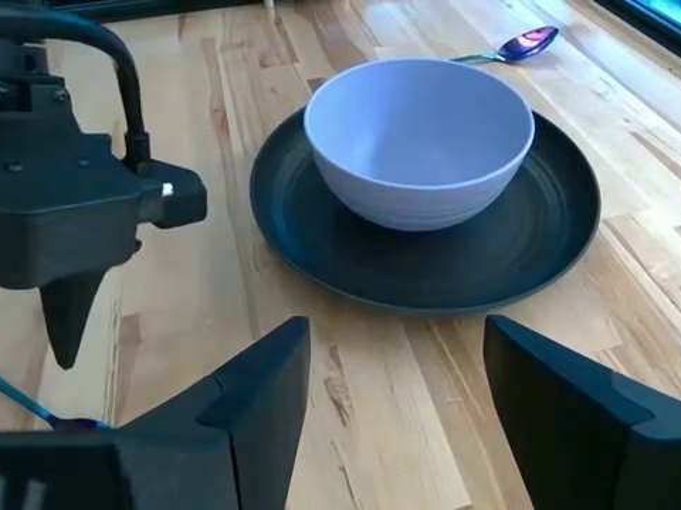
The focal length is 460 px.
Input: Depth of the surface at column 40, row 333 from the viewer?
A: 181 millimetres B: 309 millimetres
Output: B
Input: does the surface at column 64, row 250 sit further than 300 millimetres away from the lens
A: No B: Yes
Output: A
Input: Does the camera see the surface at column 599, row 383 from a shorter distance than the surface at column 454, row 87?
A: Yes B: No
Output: A
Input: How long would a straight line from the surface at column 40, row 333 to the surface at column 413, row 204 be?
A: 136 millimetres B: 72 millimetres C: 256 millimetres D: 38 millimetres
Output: C
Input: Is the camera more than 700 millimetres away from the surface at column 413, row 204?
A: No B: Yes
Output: A
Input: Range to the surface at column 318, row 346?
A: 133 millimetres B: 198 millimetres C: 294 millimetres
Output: C
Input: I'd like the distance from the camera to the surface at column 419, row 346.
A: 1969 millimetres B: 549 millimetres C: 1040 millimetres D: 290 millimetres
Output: D
